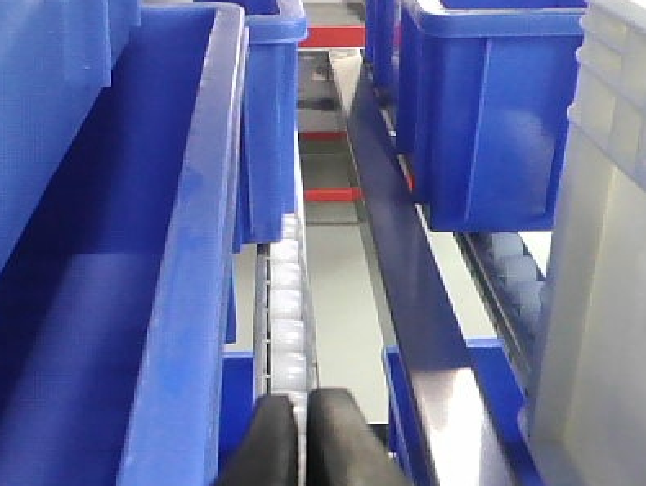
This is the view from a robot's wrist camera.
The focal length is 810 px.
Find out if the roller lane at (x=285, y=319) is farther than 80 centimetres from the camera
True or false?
false
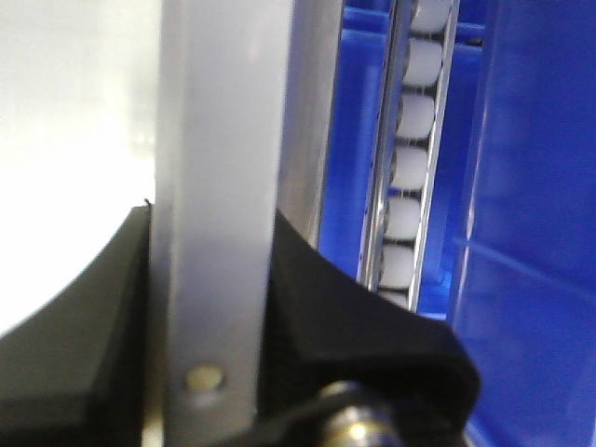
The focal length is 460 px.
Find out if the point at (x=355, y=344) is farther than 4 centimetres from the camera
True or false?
true
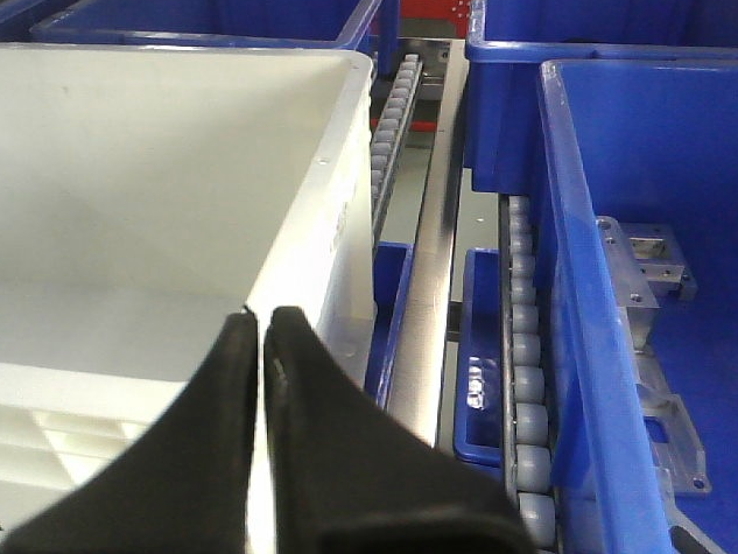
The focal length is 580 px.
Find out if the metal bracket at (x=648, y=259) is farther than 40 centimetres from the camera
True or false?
true
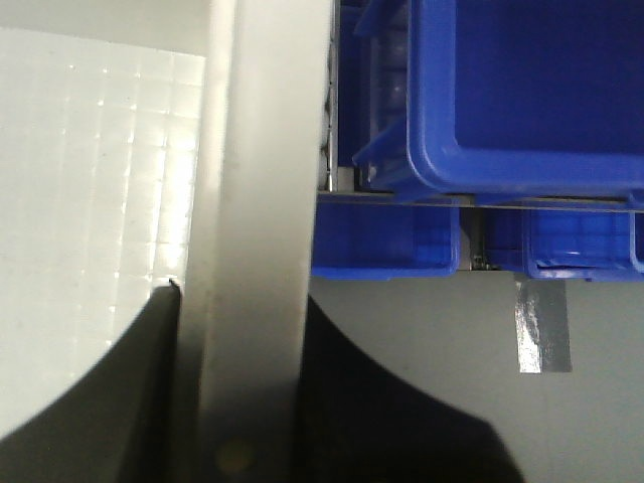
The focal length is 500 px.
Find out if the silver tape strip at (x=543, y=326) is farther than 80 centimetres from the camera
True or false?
true
